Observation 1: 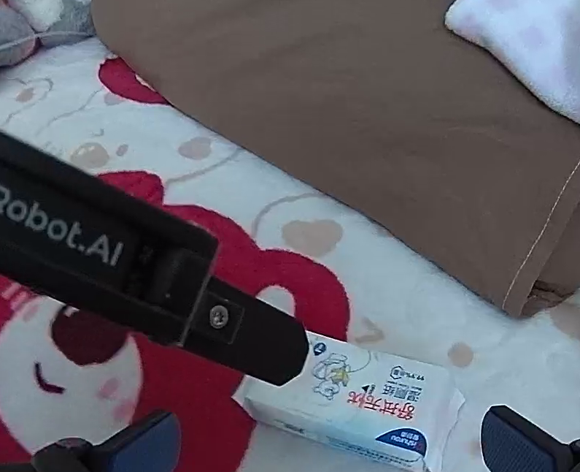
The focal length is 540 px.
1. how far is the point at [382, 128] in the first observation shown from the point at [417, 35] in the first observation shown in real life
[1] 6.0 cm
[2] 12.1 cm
1
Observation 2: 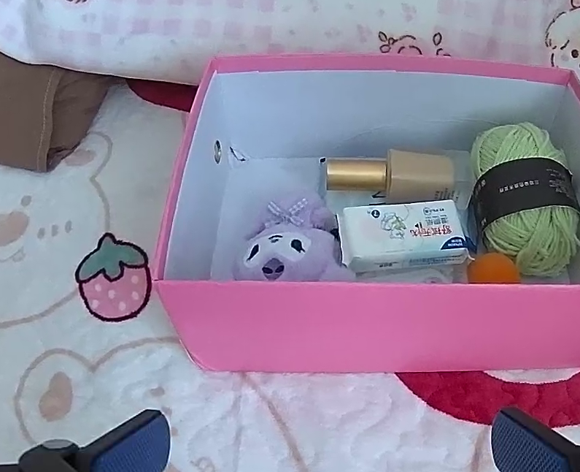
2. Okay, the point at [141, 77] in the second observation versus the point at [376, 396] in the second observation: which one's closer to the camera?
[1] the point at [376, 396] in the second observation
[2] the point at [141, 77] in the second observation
1
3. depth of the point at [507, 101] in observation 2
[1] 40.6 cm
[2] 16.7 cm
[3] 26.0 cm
1
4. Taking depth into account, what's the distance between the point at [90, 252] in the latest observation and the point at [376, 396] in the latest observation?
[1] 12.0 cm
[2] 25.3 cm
2
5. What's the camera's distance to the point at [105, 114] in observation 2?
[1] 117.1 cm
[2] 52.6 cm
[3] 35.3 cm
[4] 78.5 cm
2
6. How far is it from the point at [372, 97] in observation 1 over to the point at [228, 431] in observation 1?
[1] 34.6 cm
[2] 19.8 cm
2
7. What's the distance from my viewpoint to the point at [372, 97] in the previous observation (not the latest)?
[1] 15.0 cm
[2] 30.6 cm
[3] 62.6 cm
2
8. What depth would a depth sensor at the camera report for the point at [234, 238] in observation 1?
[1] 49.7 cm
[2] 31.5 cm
2
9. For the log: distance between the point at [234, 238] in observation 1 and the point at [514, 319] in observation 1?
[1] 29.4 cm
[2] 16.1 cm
2
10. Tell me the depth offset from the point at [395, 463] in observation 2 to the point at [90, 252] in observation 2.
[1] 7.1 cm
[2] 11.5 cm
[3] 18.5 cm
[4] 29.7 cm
2
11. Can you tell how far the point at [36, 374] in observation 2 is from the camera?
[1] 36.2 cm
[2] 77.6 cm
1
